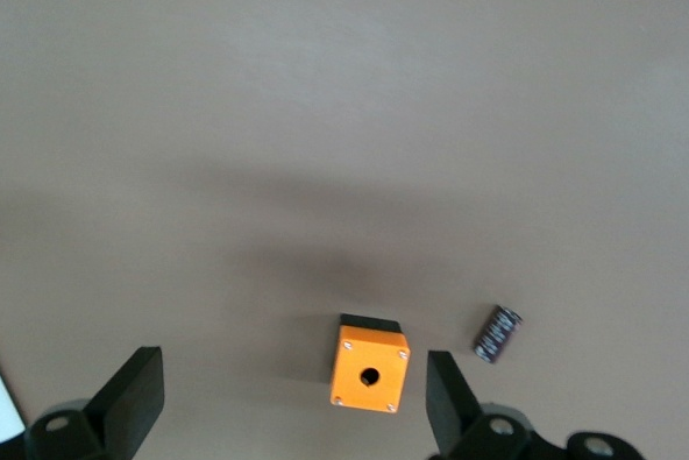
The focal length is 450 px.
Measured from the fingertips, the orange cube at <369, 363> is 13.2 in away.
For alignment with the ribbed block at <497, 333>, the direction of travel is right.
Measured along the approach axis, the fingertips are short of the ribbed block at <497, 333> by 13.1 in.
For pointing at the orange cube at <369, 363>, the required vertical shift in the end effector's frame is down.
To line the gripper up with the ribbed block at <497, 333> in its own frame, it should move 8.1 in right and 5.3 in down.
